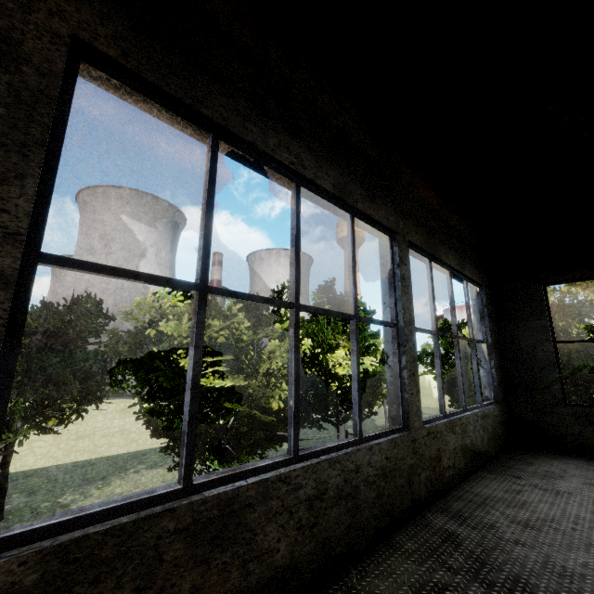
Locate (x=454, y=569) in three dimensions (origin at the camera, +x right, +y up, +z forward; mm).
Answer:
(1358, -2352, 2564)

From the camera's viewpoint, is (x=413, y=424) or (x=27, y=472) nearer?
(x=413, y=424)

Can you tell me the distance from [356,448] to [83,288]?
71.9 m

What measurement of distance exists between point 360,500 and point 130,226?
75160 millimetres

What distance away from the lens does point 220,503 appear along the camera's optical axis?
6.16ft

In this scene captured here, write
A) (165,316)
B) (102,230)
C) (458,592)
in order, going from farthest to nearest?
(102,230), (165,316), (458,592)

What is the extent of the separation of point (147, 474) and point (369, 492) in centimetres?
1862

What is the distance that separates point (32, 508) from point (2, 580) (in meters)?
17.5

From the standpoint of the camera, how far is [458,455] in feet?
14.8

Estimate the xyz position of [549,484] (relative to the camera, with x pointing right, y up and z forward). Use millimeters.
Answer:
(3762, -2796, 4418)

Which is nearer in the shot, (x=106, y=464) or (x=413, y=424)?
(x=413, y=424)

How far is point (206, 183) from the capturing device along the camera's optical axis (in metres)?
2.28

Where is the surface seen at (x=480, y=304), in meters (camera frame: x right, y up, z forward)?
(4.26, -0.18, 6.91)

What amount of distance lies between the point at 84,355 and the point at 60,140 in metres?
16.4

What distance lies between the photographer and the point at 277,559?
82.7 inches

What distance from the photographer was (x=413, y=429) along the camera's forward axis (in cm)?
370

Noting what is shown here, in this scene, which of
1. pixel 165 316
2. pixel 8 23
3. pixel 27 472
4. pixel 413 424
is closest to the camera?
pixel 8 23

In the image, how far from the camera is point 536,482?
4.52 m

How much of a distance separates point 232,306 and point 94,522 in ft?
25.3

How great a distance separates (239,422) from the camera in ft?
29.0

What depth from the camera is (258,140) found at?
8.55ft

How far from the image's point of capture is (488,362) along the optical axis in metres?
6.61

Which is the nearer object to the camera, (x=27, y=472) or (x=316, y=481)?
(x=316, y=481)
